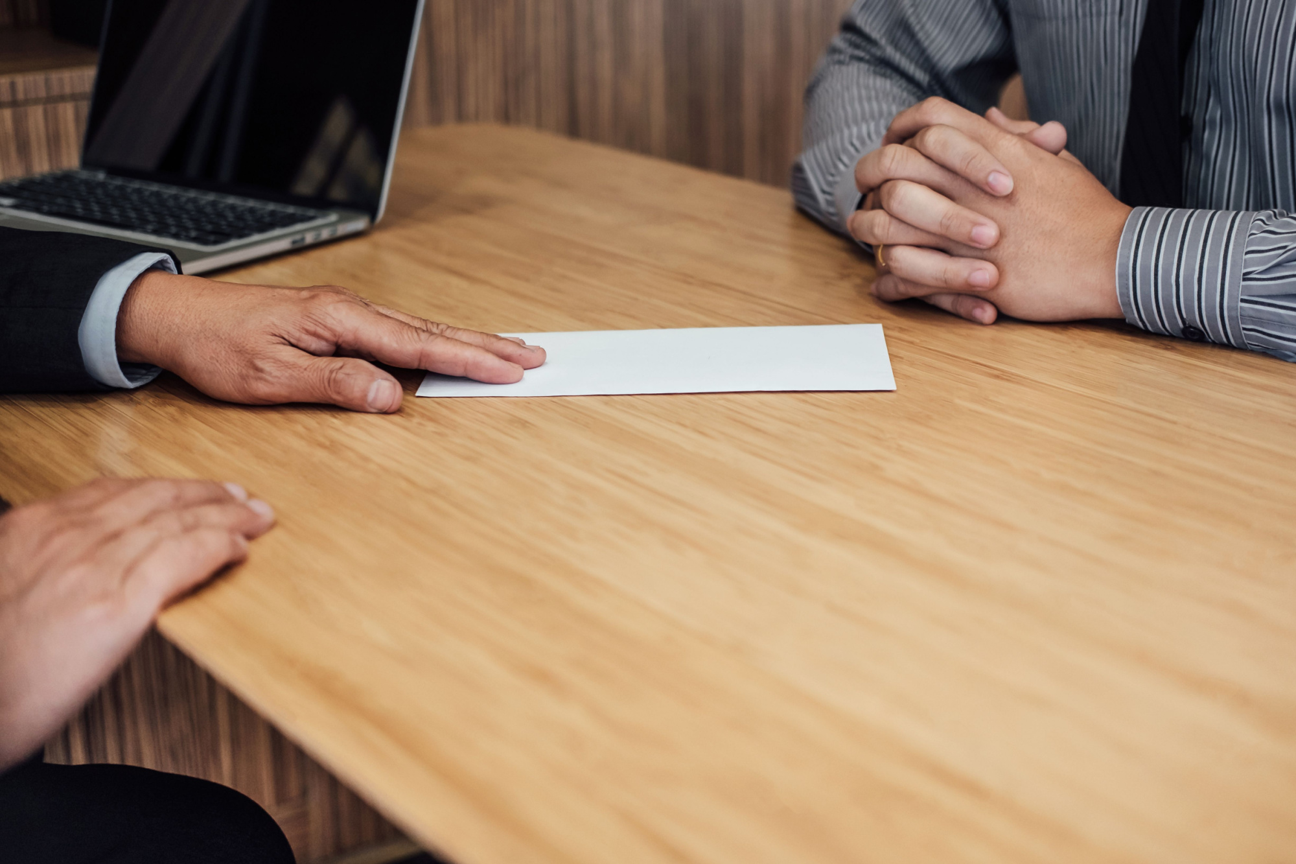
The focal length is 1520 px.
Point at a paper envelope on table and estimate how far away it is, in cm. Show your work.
Location: (694, 363)
Edge pixels: (422, 383), (885, 352)
Size in pixels = √((885 - 422)² + (383 - 352)²) = 464 px
Physical size ≈ 21.5 cm
Distance from the camera = focal length × physical size / size in pixels = 1520 × 21.5 / 464 = 70.4 cm
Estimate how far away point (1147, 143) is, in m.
0.826
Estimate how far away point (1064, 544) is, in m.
0.565
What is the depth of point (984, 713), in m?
0.492
